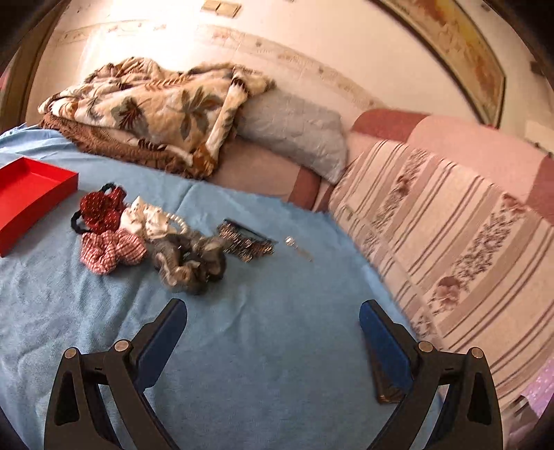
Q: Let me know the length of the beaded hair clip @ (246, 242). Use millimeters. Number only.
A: 93
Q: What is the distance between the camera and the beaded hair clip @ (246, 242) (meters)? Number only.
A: 0.323
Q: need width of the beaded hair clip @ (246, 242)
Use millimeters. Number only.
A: 49
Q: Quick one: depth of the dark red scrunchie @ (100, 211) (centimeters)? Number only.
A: 23.2
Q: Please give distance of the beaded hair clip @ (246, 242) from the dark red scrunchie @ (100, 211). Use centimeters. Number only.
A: 23.3
